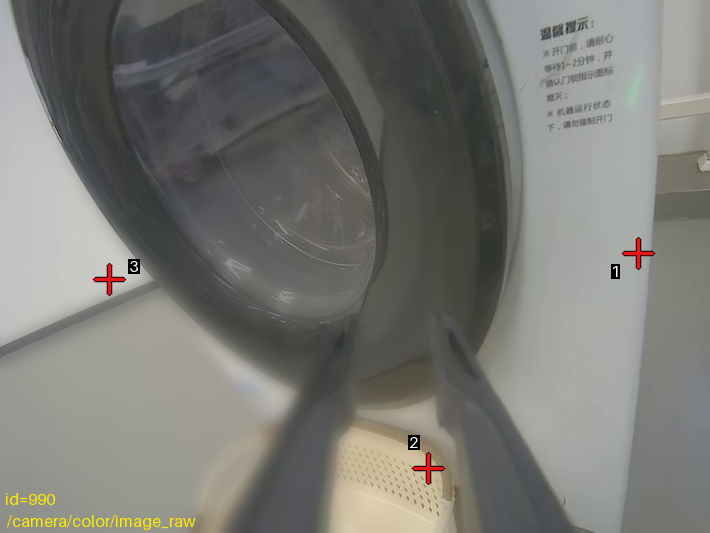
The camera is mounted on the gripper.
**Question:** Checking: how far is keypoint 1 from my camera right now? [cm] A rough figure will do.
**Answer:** ~18 centimeters

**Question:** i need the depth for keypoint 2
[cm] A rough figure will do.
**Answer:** ~40 centimeters

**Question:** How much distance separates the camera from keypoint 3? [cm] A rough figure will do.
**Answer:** ~146 centimeters

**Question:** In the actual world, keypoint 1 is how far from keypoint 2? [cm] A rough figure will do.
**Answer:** ~32 centimeters

